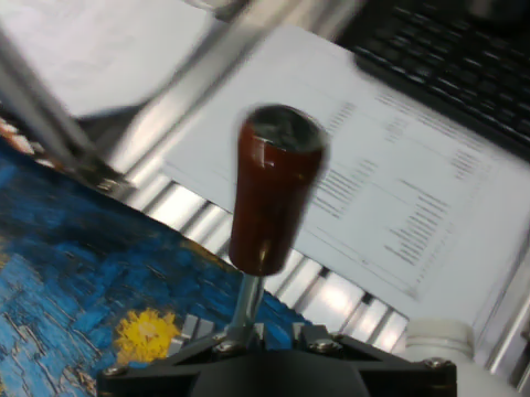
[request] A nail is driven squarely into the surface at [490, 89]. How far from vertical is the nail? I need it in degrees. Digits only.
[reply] 1
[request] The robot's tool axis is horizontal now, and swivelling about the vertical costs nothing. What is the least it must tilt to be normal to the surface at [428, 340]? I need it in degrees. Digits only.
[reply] 68
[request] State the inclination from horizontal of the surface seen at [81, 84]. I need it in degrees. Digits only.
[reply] 6
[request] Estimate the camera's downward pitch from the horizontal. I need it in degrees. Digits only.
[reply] 63
